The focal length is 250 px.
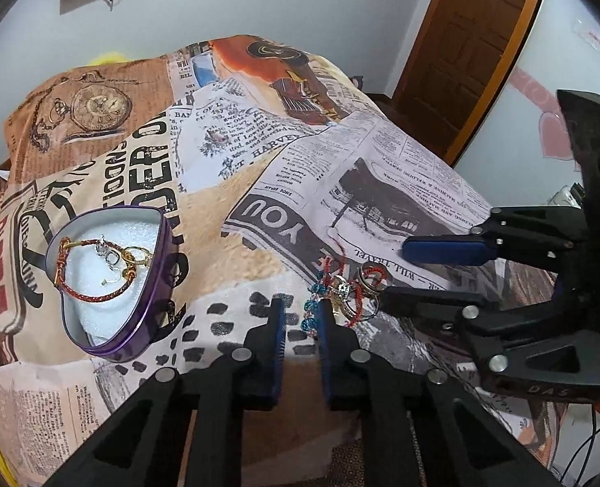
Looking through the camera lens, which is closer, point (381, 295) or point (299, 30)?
point (381, 295)

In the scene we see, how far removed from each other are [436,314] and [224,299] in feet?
0.33

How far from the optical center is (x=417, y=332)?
12.0 centimetres

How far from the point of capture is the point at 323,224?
0.535ft

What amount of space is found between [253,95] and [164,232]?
28.4cm

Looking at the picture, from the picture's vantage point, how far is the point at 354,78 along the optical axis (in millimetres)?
1330

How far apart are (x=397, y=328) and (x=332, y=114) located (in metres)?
0.32

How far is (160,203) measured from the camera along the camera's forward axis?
18.5cm

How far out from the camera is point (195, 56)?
487mm

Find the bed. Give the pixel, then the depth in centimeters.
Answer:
[260, 210], 15.5 centimeters

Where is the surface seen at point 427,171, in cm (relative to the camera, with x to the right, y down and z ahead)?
(15.2, -8.6, 26.4)

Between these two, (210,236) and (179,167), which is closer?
(210,236)

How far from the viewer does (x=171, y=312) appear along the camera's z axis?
14.0 centimetres

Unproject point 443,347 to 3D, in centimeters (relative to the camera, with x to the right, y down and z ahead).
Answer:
(7.9, 5.7, 11.3)

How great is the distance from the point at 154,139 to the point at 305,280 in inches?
8.70

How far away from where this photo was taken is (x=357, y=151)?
0.24 metres

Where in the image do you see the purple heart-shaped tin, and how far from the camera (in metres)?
(138, 328), 0.112 metres

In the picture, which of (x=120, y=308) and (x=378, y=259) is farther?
(x=378, y=259)

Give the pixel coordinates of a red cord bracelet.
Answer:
[93, 294]

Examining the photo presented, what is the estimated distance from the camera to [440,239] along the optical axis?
130 mm
